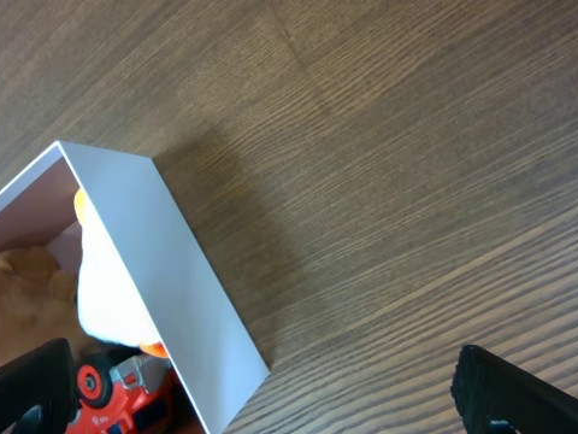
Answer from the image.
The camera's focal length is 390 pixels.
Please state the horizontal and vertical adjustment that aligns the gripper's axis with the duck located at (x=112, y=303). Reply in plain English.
The sideways and vertical offset from the gripper's axis to the duck located at (x=112, y=303) is 0.101 m to the left and 0.081 m down.
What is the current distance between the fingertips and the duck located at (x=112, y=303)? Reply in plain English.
From the fingertips, the distance to the duck located at (x=112, y=303) comes to 0.182 m.
